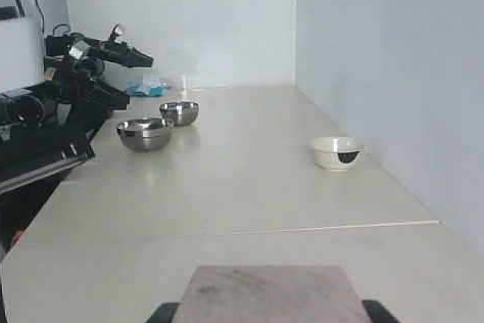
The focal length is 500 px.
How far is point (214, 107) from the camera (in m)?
1.734
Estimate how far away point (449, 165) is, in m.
0.833
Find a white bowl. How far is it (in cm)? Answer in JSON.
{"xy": [334, 152], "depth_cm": 110.0}
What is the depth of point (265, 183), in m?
1.056
